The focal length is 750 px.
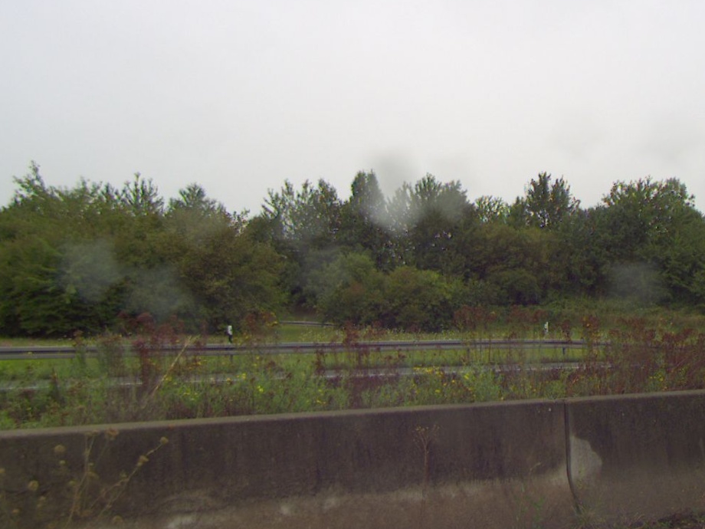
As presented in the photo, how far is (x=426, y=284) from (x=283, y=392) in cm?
3621

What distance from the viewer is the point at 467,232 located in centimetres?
6297

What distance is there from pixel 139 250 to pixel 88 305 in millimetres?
3267

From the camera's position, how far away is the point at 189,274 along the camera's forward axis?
1374 inches

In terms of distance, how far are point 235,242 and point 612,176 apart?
135 feet

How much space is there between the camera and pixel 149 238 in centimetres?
3430

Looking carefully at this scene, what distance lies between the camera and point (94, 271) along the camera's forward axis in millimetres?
32793

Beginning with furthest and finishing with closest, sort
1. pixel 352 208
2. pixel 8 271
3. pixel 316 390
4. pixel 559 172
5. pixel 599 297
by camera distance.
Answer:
pixel 559 172
pixel 352 208
pixel 599 297
pixel 8 271
pixel 316 390

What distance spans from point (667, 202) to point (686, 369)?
66619mm

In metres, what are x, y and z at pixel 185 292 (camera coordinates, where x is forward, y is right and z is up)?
(34.00, -7.31, -1.21)

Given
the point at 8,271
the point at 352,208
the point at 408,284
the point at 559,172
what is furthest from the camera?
the point at 559,172

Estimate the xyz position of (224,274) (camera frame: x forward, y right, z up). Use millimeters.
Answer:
(36990, -6045, -480)

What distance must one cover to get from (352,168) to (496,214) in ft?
45.1

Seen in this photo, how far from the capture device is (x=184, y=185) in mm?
73461

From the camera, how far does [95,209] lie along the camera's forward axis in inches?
1539

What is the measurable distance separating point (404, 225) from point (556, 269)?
13.2 metres

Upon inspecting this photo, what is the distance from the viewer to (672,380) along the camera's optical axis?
17.5 feet

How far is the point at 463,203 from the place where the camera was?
68.7 meters

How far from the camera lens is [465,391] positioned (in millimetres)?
4710

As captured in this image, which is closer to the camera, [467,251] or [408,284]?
[408,284]

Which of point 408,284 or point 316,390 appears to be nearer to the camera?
point 316,390

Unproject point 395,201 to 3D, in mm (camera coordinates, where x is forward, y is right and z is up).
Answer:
(65609, 3780, 5253)

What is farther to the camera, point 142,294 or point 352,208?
point 352,208
